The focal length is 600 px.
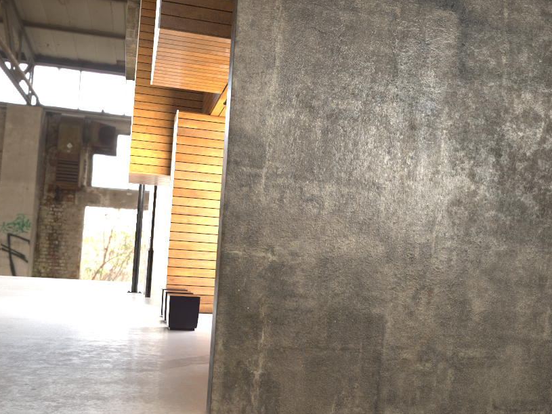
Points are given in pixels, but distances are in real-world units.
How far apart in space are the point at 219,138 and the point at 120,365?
5.53m

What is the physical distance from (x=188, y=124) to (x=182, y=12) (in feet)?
10.8

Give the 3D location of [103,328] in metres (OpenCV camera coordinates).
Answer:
(-1.86, 1.32, 6.47)

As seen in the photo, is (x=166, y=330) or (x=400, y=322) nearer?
(x=400, y=322)

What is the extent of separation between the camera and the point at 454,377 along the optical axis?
3349 mm

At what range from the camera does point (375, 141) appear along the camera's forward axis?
3347 mm

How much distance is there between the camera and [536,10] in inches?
144

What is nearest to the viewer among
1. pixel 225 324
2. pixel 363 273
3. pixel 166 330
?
pixel 225 324

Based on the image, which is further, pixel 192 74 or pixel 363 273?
pixel 192 74

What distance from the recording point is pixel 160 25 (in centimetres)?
604

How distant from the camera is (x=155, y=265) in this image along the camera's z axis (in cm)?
1301

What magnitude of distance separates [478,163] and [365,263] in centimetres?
91

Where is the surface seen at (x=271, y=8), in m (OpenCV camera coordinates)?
(-0.02, -1.06, 3.26)

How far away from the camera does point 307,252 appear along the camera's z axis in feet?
10.5

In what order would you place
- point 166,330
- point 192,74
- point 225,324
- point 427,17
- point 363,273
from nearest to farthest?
point 225,324 → point 363,273 → point 427,17 → point 166,330 → point 192,74

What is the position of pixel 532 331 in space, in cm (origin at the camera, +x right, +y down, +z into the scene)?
(151, 73, 349)

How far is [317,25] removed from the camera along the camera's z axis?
10.9 ft

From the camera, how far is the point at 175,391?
11.8ft

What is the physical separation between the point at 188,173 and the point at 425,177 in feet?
20.5

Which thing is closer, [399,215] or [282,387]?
[282,387]

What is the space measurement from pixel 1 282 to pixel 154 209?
15.7 ft

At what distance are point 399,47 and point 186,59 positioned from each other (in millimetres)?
3956

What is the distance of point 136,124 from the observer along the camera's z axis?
1030cm
